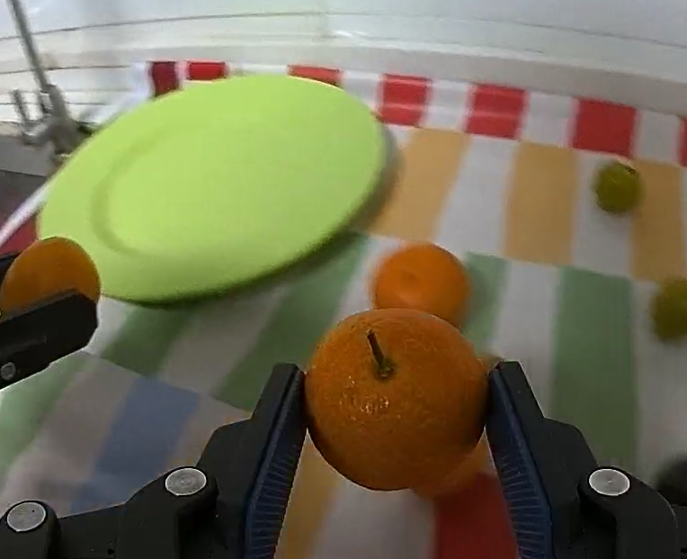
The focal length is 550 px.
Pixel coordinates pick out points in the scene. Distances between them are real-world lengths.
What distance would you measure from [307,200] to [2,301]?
0.18m

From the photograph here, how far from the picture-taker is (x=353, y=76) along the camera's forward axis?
0.38m

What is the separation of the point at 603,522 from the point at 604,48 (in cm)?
33.7

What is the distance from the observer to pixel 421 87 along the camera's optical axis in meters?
0.36

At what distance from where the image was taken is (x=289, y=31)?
386mm

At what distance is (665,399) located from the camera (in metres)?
0.20

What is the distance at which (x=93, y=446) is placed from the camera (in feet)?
0.71

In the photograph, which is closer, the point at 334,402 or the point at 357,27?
the point at 334,402

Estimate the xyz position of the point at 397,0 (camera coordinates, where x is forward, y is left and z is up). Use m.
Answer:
(0.344, -0.034, 0.190)

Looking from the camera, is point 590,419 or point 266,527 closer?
point 266,527

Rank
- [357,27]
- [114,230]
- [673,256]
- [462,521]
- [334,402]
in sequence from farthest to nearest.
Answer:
[357,27] → [114,230] → [673,256] → [462,521] → [334,402]

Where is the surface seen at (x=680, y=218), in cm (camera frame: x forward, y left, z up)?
(26.9, -18.9, 3.1)

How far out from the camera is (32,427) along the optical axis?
22.5 cm

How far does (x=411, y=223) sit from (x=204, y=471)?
0.23m

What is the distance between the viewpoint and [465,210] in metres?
0.29

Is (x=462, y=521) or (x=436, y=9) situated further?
(x=436, y=9)

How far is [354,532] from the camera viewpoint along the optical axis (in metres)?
0.18

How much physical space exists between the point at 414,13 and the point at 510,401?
32.4 centimetres

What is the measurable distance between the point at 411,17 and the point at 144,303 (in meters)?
0.26

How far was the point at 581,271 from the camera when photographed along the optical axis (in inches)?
10.00

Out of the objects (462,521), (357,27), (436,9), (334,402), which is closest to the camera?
(334,402)

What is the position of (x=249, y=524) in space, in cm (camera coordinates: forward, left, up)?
(7.3, 1.4, -3.5)

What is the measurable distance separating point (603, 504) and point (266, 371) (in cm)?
18.4
